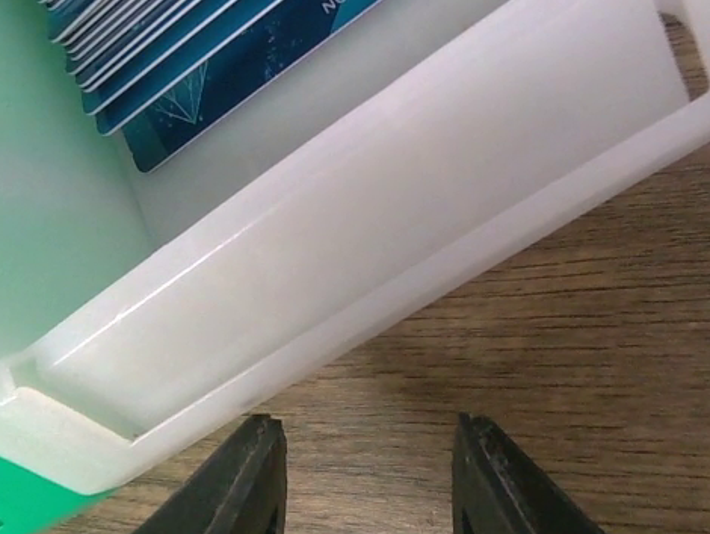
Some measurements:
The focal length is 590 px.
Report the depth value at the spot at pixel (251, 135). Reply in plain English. 4.8 inches or so.
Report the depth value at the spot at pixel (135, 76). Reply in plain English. 4.7 inches or so.
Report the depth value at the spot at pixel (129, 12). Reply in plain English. 4.5 inches or so.
